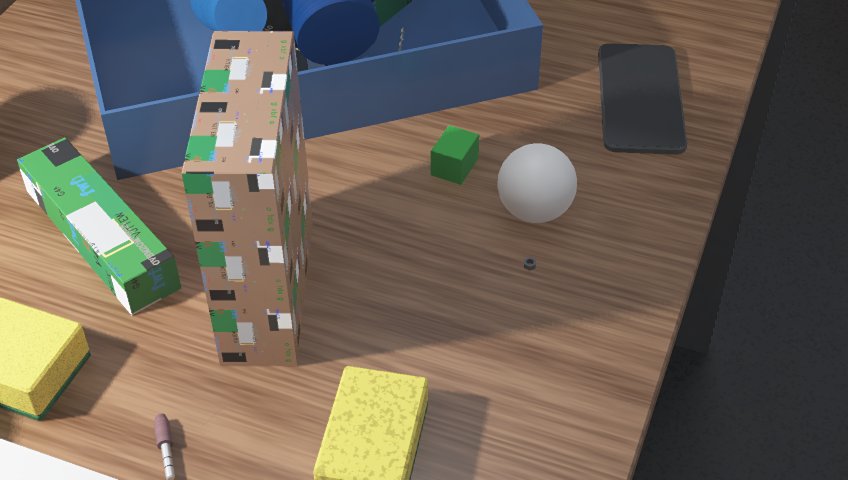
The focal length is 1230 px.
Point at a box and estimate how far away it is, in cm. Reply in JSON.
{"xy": [251, 196], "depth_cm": 81.4}
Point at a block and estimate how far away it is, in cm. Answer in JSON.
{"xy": [454, 154], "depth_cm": 106.6}
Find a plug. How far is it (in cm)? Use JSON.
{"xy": [165, 443], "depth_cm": 88.4}
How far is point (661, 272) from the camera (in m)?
1.009
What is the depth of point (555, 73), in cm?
119.2
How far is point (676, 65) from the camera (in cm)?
118.7
